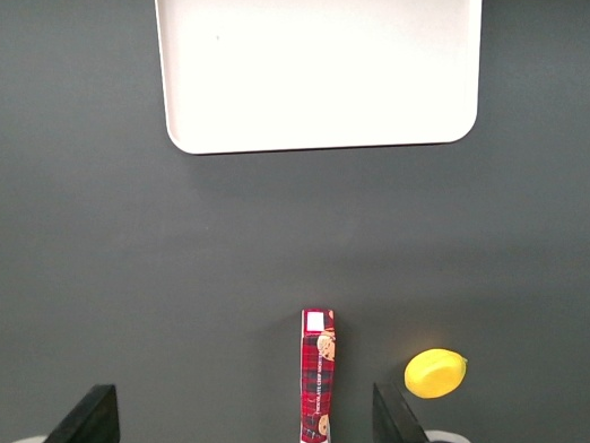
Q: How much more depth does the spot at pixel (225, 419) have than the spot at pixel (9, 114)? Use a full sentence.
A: The extra depth of the spot at pixel (225, 419) over the spot at pixel (9, 114) is 87 mm.
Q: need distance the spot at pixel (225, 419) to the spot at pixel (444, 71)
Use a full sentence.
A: In the real scene, the spot at pixel (225, 419) and the spot at pixel (444, 71) are separated by 552 mm, point to point.
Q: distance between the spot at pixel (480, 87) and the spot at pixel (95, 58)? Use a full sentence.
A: Measured in 3D, the distance from the spot at pixel (480, 87) to the spot at pixel (95, 58) is 468 mm.
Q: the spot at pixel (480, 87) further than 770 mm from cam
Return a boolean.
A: False
